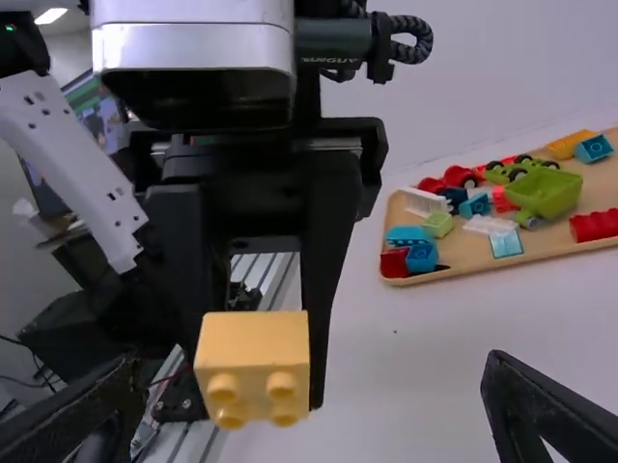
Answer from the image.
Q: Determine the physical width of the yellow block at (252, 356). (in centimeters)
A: about 3.0 cm
